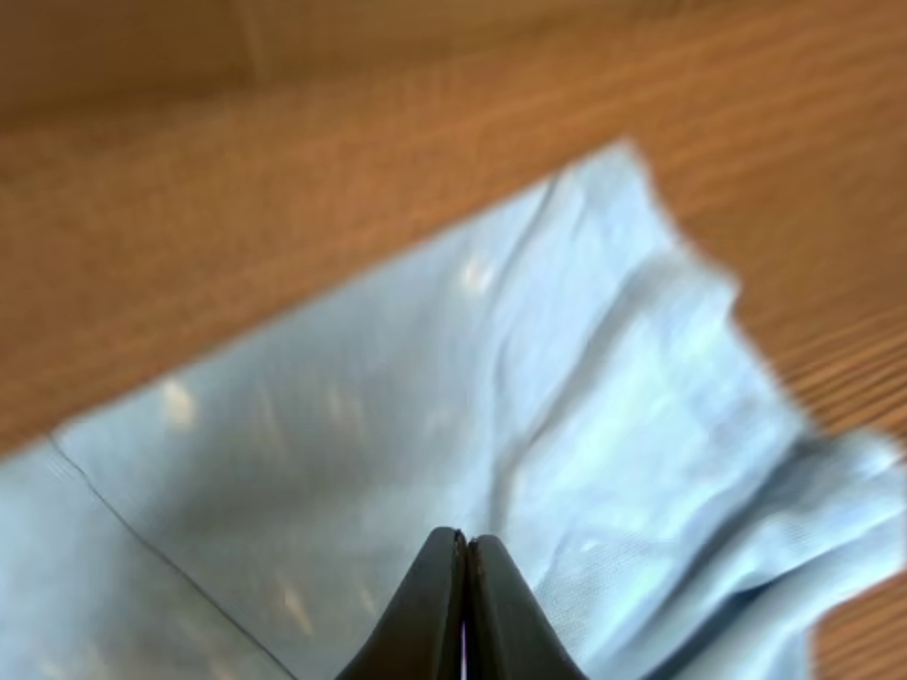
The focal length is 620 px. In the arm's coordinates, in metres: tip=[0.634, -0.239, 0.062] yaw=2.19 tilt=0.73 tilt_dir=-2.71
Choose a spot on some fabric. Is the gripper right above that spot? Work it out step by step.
Fabric: at (518, 393)
Where the gripper would land: (424, 538)
Offset right in the image ≈ 0.024 m
Offset up in the image ≈ 0.038 m
Image right, in the arm's axes = (cos(yaw), sin(yaw)) = (cos(2.19), sin(2.19)) = (-0.580, 0.814)
Image up, in the arm's axes = (-sin(yaw), cos(yaw)) = (-0.814, -0.580)
Move = offset right · image right + offset up · image up = 0.024 · (-0.580, 0.814) + 0.038 · (-0.814, -0.580) = (-0.045, -0.003) m
New position = tip + move = (0.634, -0.239) + (-0.045, -0.003) = (0.589, -0.242) m
Distance to move = √((-0.045)² + (-0.003)²) = 0.045 m
Lined up (within 0.02 m)? 0.045 ≥ 0.02, so no
